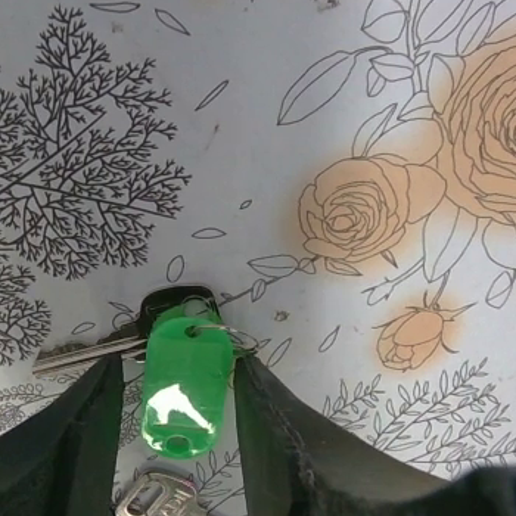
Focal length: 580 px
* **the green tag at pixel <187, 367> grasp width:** 2 centimetres.
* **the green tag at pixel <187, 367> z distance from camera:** 15 centimetres.
